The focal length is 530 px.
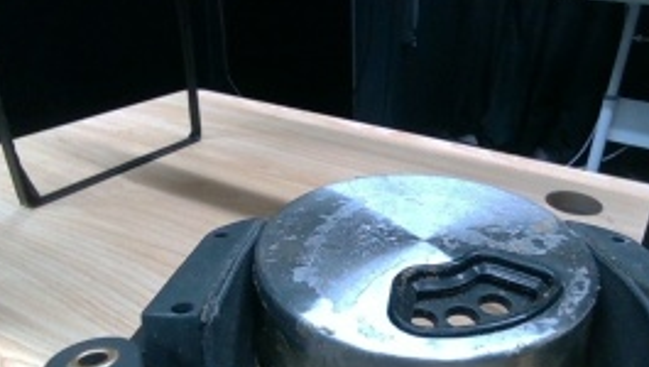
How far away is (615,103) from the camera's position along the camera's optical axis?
1.656 meters

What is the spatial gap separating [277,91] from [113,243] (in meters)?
1.298

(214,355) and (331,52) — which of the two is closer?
(214,355)

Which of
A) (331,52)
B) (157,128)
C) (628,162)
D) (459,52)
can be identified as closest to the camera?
(157,128)

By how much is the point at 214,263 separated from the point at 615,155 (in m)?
2.076

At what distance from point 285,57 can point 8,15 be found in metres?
0.689

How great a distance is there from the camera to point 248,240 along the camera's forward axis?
3.50 inches

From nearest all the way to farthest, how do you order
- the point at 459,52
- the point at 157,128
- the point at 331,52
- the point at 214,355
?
the point at 214,355 → the point at 157,128 → the point at 331,52 → the point at 459,52

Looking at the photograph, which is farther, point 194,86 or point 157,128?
point 157,128

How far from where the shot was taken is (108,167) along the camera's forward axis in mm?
534

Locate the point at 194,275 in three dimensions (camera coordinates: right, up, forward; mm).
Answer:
(-19, -13, 78)

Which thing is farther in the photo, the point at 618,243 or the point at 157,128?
the point at 157,128

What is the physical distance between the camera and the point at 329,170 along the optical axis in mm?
523

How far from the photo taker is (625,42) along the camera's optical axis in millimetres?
1570

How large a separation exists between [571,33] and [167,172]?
1.811 meters

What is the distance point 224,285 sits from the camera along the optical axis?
0.244 feet

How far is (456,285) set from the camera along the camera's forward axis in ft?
0.248

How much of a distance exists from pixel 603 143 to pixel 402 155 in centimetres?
141.6

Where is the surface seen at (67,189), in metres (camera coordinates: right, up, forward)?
(-0.222, -0.006, 0.481)

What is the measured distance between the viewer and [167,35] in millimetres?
1566

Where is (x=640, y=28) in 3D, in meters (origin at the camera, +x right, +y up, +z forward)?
(0.987, 0.487, 1.615)

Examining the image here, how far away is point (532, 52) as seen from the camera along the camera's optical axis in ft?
6.546
